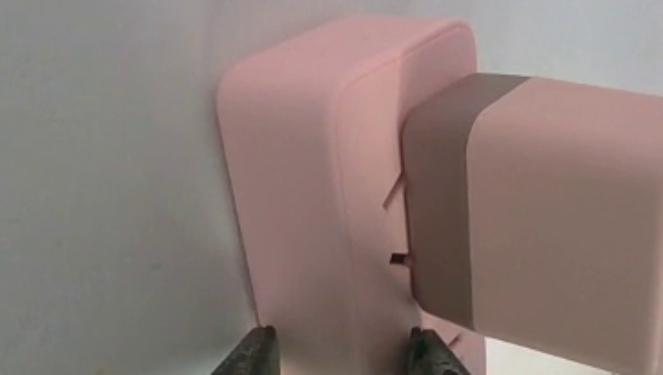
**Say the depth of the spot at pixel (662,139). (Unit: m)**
I'd estimate 0.106 m.

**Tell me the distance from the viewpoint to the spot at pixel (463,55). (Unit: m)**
Somewhere near 0.137 m.

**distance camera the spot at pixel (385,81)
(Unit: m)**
The spot at pixel (385,81) sits about 0.121 m away.

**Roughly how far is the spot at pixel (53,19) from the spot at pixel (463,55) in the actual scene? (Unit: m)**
Roughly 0.067 m.

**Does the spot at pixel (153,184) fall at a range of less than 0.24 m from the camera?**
yes

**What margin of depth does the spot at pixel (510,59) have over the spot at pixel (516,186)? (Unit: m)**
My estimate is 0.097 m.

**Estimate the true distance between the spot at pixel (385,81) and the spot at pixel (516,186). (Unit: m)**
Roughly 0.026 m.

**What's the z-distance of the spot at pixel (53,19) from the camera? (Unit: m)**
About 0.107 m.

